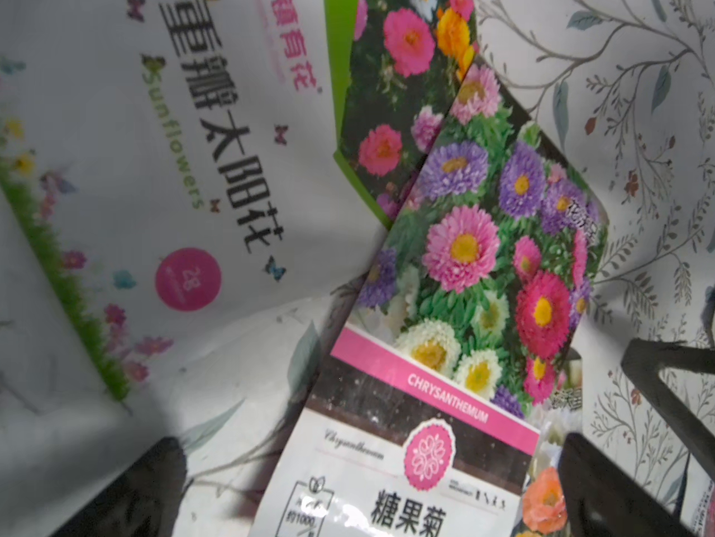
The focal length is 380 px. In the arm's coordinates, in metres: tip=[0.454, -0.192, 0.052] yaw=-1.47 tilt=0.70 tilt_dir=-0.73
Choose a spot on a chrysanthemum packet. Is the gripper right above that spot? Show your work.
Chrysanthemum packet: pixel (468, 285)
Where the gripper would land: (318, 410)
Error right in the image ≈ 0.062 m
Error up in the image ≈ 0.034 m
Image right, in the arm's axes = (cos(yaw), sin(yaw)) = (cos(-1.47), sin(-1.47)) = (0.101, -0.995)
Image up, in the arm's axes = (-sin(yaw), cos(yaw)) = (0.995, 0.101)
Move = error right × image right + error up × image up = 0.062 × (0.101, -0.995) + 0.034 × (0.995, 0.101) = (0.040, -0.058) m
Target = tip + move = (0.454, -0.192) + (0.040, -0.058) = (0.494, -0.250) m
Distance to move = √(0.040² + (-0.058)²) = 0.070 m
Lined up (within 0.02 m)? 0.070 ≥ 0.02, so no
